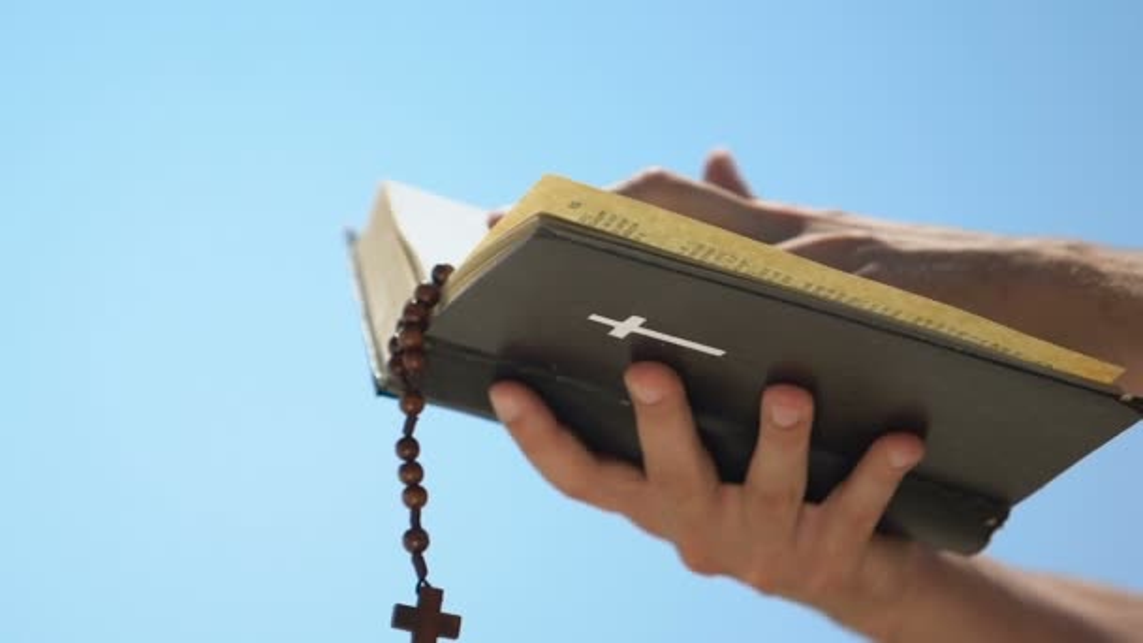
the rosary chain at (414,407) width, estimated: 7 mm
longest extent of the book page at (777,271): 193 mm
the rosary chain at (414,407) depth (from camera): 716 mm
